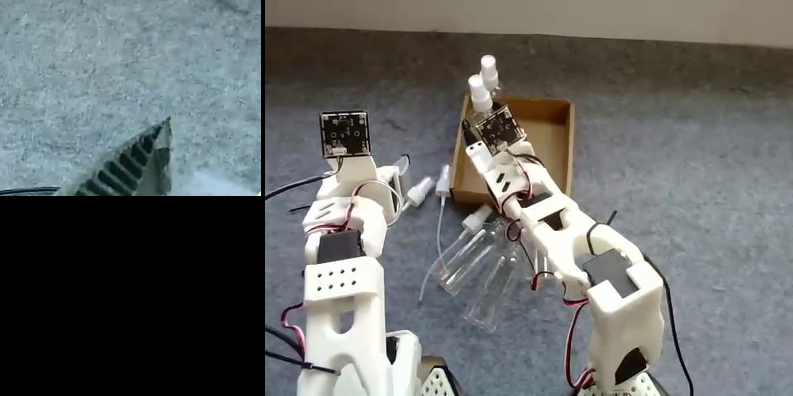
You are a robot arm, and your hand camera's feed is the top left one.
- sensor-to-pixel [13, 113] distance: 27.3 centimeters
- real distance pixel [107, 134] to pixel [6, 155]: 5.6 centimeters
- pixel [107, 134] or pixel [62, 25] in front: pixel [107, 134]
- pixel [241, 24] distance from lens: 26.3 centimeters
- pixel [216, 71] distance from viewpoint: 25.4 centimeters
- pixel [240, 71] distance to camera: 25.1 centimeters
